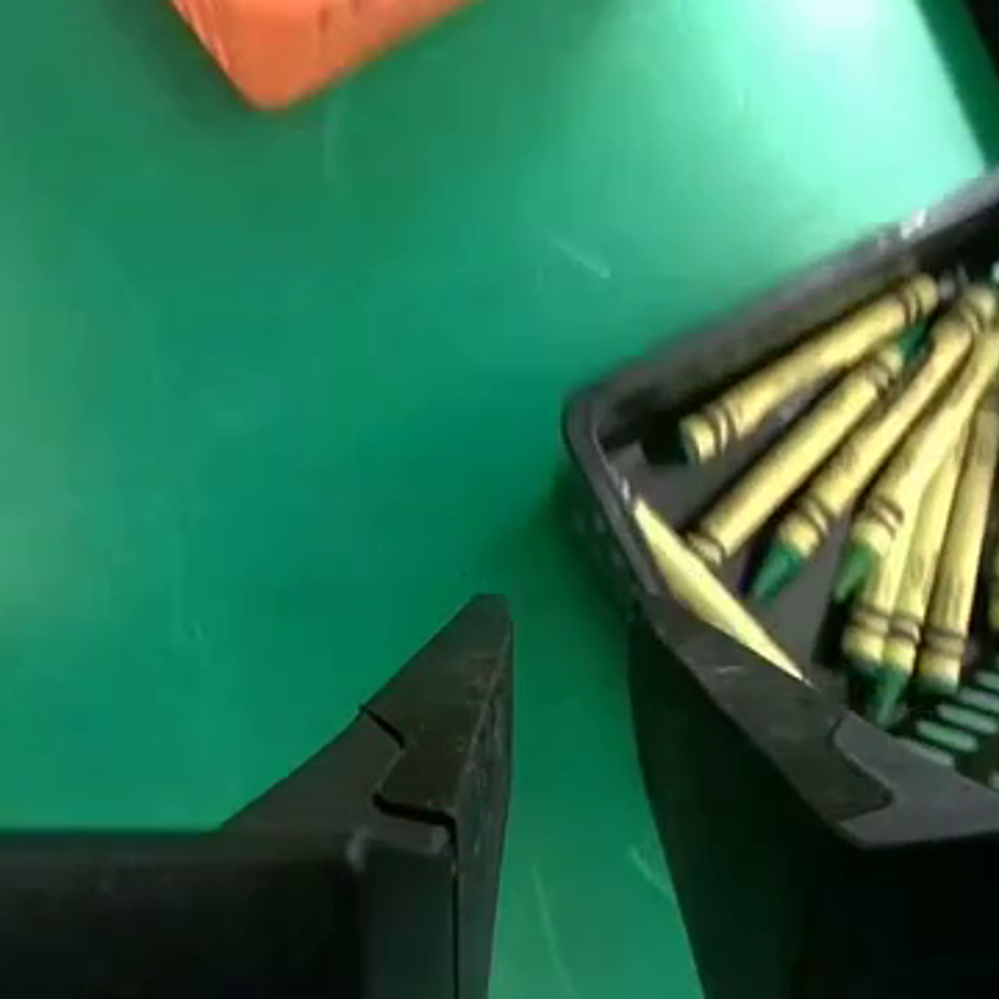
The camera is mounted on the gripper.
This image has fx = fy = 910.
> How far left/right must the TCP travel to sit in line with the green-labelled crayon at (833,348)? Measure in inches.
2.4 inches to the right
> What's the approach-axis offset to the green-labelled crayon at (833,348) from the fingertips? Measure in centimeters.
Roughly 9.9 centimeters
